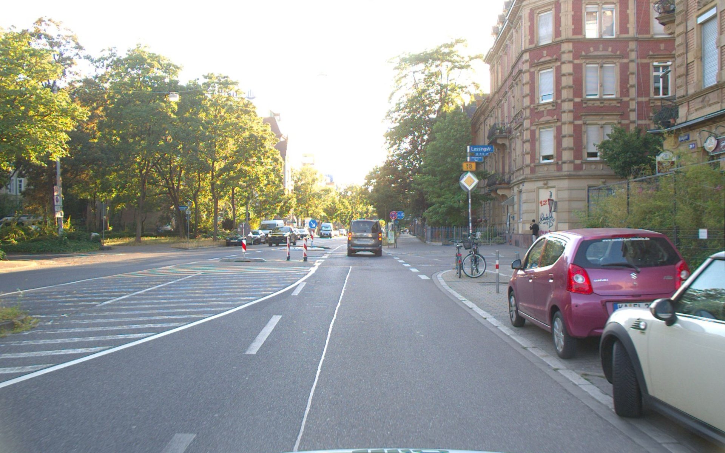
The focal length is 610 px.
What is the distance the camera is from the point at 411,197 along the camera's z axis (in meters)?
60.6

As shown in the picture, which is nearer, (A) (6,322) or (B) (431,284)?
(A) (6,322)

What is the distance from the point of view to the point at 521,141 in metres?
40.8

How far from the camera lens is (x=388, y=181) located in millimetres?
68458

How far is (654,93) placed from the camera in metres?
42.2

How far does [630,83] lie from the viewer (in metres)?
36.8

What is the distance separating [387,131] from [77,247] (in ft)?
109

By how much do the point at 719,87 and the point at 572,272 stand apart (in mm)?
13915

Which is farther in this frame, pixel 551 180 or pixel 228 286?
pixel 551 180

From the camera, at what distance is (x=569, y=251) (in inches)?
291

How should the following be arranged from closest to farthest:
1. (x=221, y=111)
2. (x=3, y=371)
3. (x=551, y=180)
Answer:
1. (x=3, y=371)
2. (x=551, y=180)
3. (x=221, y=111)

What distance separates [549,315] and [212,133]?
46.3 metres

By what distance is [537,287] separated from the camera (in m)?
8.30

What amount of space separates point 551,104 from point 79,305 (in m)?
32.5

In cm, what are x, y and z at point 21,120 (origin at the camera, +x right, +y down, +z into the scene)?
(-1637, -457, 2875)

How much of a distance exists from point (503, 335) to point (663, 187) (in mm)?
8907

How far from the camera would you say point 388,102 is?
5924 cm

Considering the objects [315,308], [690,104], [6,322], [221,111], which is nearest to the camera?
[6,322]

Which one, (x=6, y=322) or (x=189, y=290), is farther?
(x=189, y=290)

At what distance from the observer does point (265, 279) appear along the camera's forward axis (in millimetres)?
17095

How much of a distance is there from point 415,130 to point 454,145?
8.03m

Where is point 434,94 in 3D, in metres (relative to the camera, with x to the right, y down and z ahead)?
(6.29, -11.55, 57.73)

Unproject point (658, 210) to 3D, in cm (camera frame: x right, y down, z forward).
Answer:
(726, -30, 1527)
